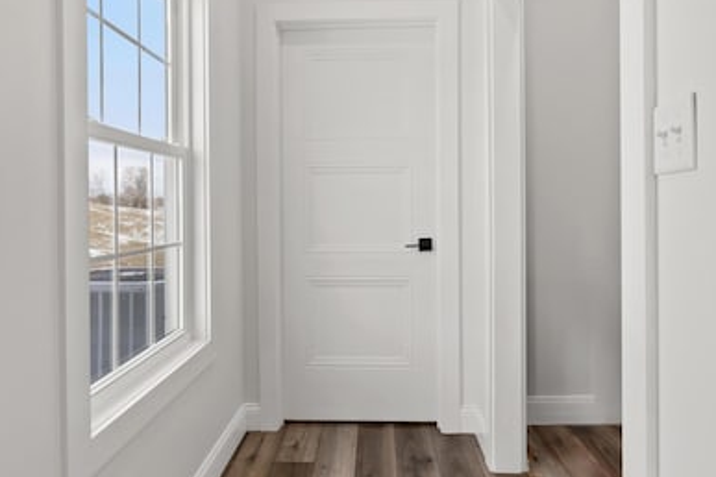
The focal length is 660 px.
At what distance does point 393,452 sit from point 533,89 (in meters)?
1.83

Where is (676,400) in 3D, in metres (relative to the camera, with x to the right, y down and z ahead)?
(0.52, 0.26, 1.09)

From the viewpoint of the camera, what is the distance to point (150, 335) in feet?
7.13

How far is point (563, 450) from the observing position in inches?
118

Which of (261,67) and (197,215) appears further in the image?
(261,67)

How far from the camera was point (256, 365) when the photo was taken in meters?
3.26

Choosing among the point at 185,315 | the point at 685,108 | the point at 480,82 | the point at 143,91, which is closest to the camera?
the point at 685,108

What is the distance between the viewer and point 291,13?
3129mm

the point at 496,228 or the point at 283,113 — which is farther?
the point at 283,113

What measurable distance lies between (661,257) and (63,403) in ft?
3.88

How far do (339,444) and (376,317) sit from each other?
0.64 m

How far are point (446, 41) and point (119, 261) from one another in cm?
193

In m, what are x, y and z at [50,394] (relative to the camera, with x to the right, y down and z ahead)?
(-0.61, 0.31, 1.32)

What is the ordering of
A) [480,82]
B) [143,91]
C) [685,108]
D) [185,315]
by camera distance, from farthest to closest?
[480,82] → [185,315] → [143,91] → [685,108]

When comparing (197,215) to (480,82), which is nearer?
(197,215)

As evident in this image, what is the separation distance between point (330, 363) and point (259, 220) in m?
0.80

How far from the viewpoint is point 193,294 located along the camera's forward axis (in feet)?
8.35

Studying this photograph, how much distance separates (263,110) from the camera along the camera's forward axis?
10.4 feet

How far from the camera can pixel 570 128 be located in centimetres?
321

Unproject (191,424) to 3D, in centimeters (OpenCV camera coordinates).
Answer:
(-59, 65, 235)

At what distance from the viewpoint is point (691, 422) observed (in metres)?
1.05

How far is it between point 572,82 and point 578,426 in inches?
66.3

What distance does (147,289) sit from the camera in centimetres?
213
